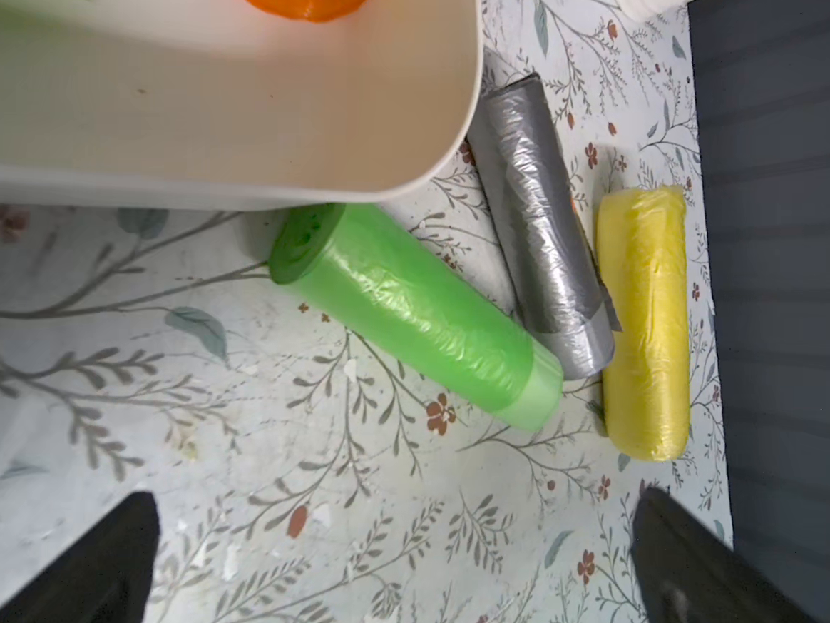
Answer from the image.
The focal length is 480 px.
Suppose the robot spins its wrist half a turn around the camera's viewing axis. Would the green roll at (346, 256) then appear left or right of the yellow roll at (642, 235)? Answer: right
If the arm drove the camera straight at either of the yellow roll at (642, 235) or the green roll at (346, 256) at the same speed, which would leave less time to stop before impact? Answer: the green roll
